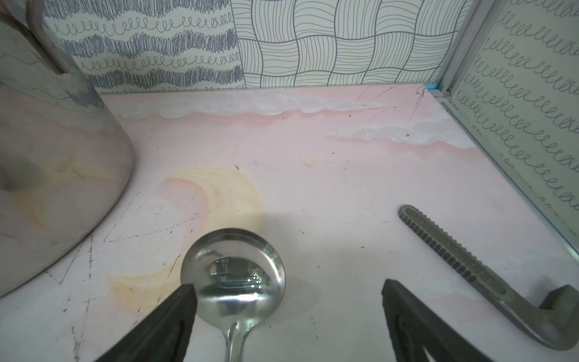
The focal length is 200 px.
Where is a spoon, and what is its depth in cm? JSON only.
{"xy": [232, 268], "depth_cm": 13.6}
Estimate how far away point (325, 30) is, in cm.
34.7
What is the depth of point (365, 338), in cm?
14.3
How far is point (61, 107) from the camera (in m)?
0.169
